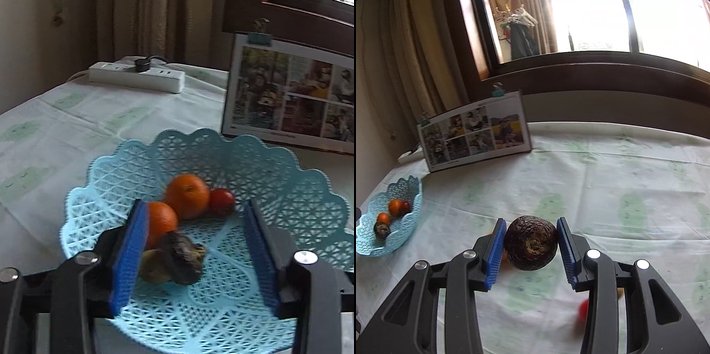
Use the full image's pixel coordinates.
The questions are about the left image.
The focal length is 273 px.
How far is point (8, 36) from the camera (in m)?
0.56
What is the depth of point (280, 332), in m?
0.12
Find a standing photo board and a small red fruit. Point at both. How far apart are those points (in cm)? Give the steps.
Standing photo board: pixel (316, 97), depth ≈ 34.9 cm
Small red fruit: pixel (222, 201), depth ≈ 23.9 cm
Offset in the image plane ≈ 18.5 cm
Depth offset = 34.9 − 23.9 = 11.0 cm
Distance = √(offset in the image plane² + depth offset²) = √(18.5² + 11.0²) = 21.5 cm
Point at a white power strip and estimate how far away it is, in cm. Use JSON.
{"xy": [137, 77], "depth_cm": 48.1}
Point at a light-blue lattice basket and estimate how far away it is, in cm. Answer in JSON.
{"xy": [285, 167], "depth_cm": 25.1}
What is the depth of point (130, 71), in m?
0.49
